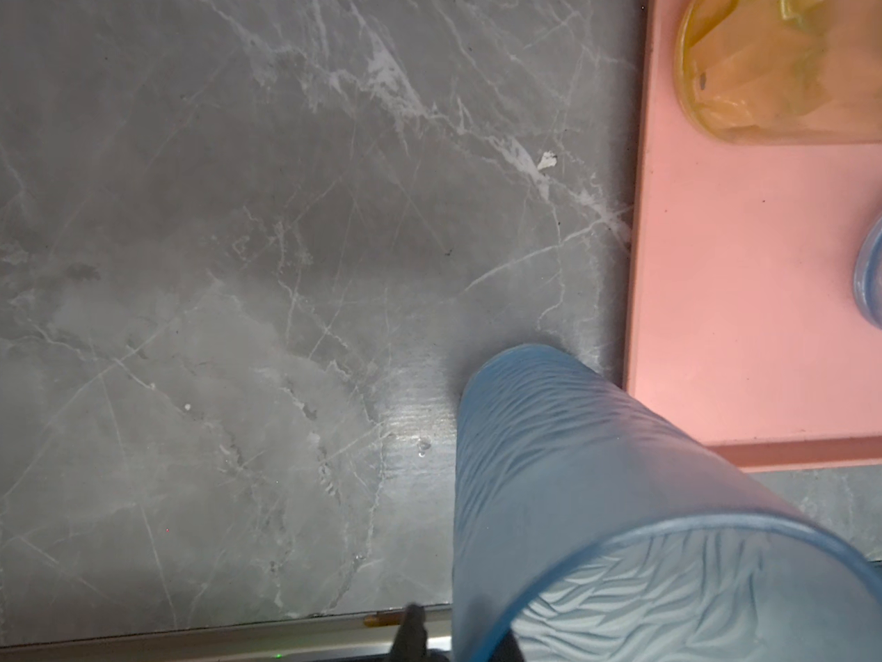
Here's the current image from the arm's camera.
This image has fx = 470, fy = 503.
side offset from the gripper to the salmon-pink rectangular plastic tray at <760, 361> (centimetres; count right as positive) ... 13.8
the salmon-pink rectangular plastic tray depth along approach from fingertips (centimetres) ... 12.8
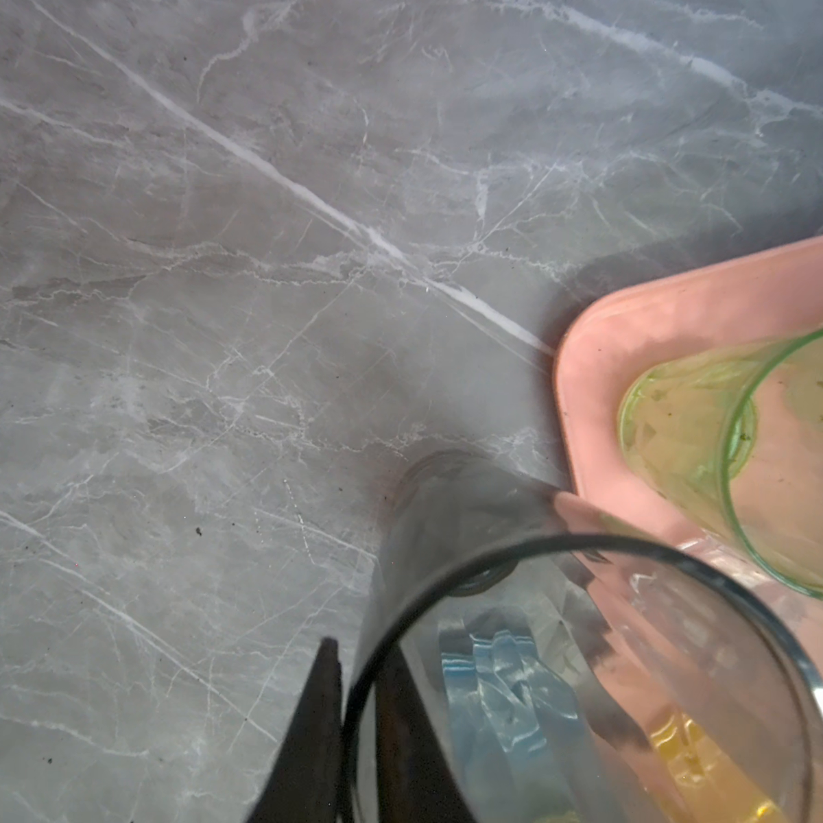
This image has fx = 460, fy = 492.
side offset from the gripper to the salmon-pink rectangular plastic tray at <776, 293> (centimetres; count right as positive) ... 17.6
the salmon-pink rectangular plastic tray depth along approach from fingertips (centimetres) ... 13.2
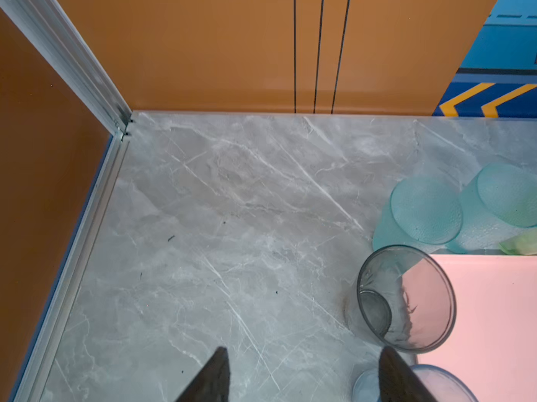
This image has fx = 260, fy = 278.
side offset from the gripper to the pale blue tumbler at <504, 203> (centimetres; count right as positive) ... 21.9
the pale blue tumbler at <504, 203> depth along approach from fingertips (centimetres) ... 19.7
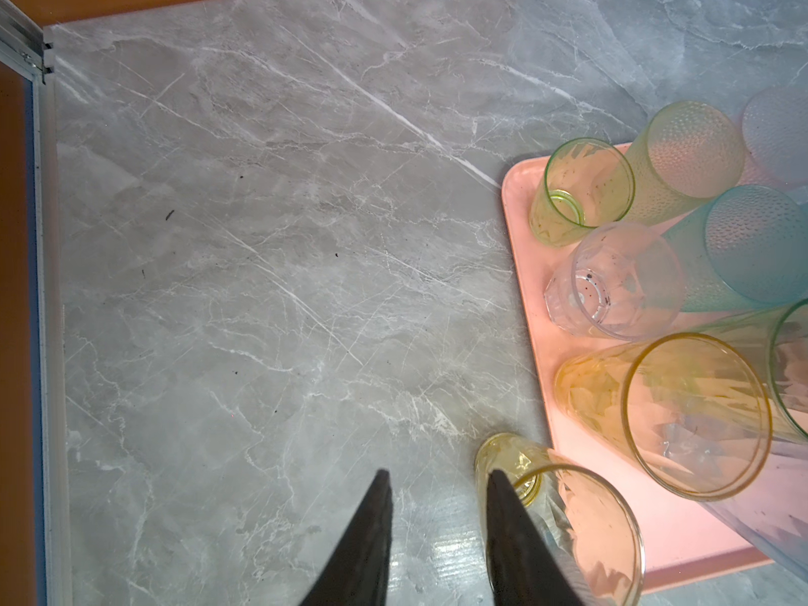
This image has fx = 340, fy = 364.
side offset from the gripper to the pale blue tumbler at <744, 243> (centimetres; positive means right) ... 20.3
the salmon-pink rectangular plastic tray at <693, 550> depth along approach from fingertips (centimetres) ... 11.3
